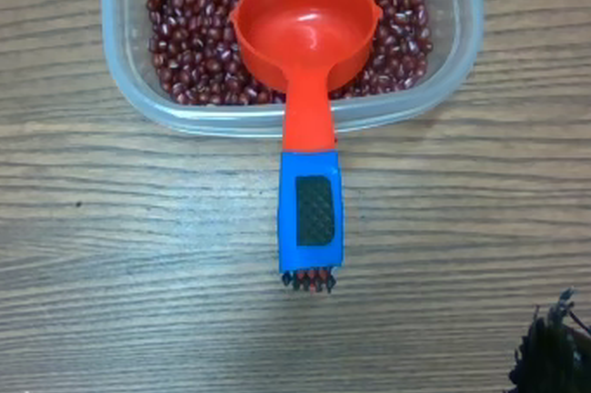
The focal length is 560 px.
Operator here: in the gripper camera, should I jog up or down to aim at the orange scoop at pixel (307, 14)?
up
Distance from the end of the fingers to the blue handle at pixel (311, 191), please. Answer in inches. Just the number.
4.4
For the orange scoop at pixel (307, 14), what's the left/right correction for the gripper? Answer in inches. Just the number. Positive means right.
1.1
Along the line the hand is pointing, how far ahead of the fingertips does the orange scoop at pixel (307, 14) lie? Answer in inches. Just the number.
8.3
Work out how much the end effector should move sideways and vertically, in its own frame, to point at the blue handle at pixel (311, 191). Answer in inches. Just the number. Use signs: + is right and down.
(0.8, 1.2)
